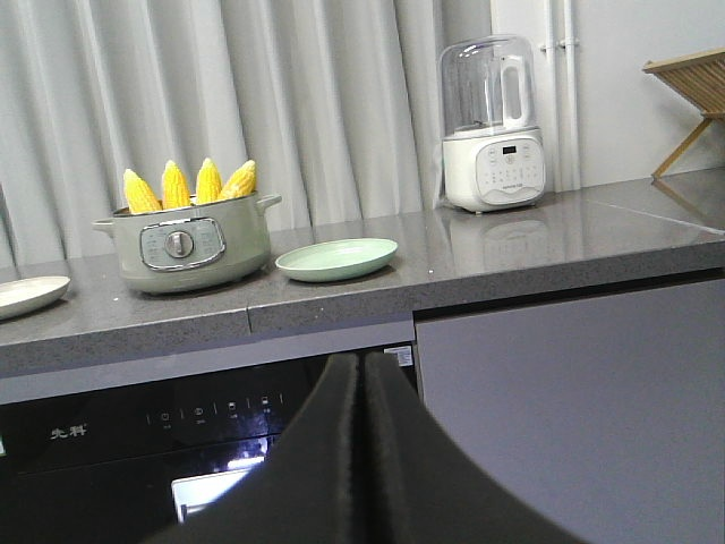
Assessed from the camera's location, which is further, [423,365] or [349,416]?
[423,365]

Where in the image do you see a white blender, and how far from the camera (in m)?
(489, 126), 1.205 m

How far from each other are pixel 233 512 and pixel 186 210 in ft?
2.676

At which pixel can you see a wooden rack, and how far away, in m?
[691,79], 1.216 m

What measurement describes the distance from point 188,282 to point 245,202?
15.3 centimetres

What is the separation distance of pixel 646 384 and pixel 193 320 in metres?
0.664

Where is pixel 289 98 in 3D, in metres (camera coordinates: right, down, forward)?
(-0.159, -0.381, 1.316)

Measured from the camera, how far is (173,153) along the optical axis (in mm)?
1318

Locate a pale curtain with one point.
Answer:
(228, 92)

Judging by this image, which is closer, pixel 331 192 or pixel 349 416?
pixel 349 416

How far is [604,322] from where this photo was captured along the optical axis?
2.667ft

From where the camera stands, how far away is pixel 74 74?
1309mm

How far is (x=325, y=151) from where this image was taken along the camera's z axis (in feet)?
4.435

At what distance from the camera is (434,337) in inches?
31.75

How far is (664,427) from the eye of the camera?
0.859 meters

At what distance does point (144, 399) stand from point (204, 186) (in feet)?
1.280

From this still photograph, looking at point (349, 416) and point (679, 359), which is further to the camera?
point (679, 359)

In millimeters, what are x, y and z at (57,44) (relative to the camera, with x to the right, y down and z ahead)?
(-678, -490, 1281)

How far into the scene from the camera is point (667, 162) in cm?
136.5

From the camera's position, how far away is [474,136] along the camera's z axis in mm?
1187
